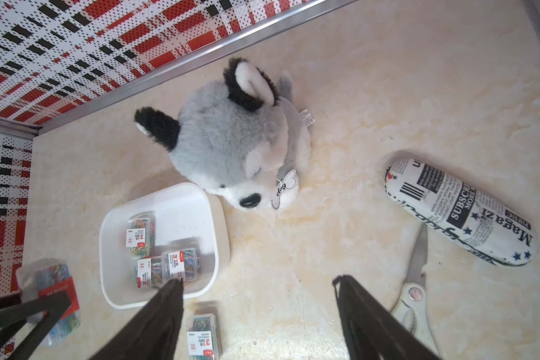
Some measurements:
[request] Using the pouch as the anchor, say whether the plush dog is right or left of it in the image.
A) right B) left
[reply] B
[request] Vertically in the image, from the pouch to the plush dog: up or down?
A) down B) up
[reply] B
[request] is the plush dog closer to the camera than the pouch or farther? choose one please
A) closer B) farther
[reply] A
